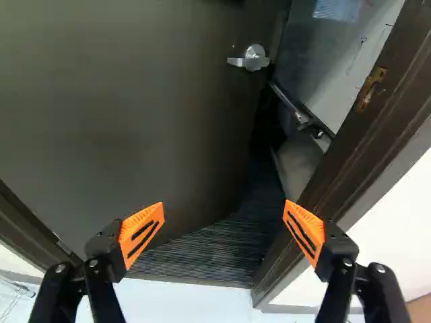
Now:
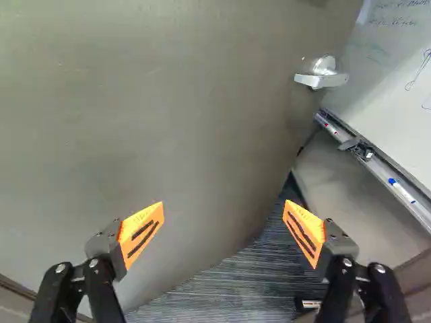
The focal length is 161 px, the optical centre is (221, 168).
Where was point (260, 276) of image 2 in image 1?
[234, 242]
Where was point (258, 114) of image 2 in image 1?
[205, 88]
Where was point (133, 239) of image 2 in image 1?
on the gripper
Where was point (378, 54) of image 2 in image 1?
[330, 46]
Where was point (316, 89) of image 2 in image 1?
[252, 71]
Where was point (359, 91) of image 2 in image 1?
[318, 79]
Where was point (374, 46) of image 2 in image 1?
[328, 39]
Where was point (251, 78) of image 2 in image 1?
[192, 61]
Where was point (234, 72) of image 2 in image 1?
[177, 56]
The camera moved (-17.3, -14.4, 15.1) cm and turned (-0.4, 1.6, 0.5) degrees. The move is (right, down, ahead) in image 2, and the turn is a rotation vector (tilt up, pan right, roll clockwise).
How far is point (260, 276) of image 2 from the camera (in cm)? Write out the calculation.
In image 1: (234, 242)
Lens distortion: small
With the camera's turn undone = (234, 242) rotated by (0.4, -1.6, -0.5) degrees = (230, 240)
Shift in y = 240 - 276 = -36 px
Pixels from centre = 240 - 168 = 72 px
Depth = (focal length * move down - pixels from centre * move ahead) / shift = (161 * (-14.4) - 72 * 15.1) / (-36) = (-2318.4 - 1087.2) / (-36) = -3405.6 / (-36) = 94.6 cm
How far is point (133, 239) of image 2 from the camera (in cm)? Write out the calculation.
In image 1: it moves with the camera, so can't triangulate
Estimated depth: about 12.9 cm
